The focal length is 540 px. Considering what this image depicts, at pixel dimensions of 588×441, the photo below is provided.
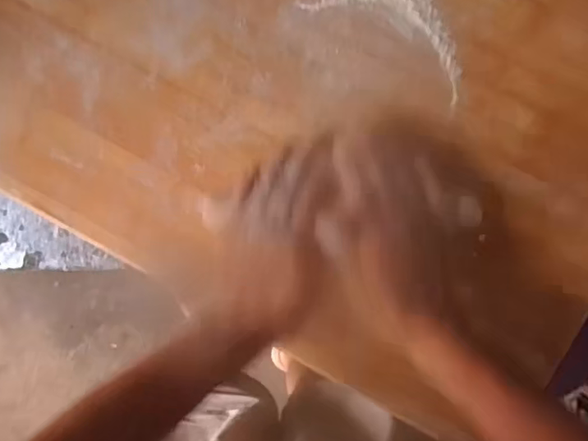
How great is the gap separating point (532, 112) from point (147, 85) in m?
0.303

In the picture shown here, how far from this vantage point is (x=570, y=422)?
0.352 meters

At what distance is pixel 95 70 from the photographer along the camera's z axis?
435mm

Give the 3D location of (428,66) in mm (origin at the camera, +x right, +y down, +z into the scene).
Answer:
(102, -119, 427)

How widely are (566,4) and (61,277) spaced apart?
1.174m

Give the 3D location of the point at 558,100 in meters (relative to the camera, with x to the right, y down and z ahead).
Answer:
(0.200, -0.091, 0.431)

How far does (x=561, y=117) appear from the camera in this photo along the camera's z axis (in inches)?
17.06

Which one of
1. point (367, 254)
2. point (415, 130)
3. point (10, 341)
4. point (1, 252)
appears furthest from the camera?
point (10, 341)

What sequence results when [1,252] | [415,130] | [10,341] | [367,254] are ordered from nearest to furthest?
[367,254]
[415,130]
[1,252]
[10,341]

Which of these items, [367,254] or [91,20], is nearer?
[367,254]

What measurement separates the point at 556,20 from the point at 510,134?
88 millimetres

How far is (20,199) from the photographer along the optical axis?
0.444 m

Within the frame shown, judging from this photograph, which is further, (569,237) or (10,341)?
(10,341)

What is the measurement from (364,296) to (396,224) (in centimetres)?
5.4

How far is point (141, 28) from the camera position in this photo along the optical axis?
1.420ft

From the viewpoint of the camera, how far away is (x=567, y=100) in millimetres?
431

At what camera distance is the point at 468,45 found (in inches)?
16.91

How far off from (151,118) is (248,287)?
16.6cm

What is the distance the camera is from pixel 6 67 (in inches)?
17.14

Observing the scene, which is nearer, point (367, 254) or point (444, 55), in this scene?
point (367, 254)

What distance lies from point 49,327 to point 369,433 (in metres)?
1.013

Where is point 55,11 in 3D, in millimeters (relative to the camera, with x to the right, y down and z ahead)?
(-199, -174, 436)

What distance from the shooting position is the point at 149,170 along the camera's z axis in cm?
43.8
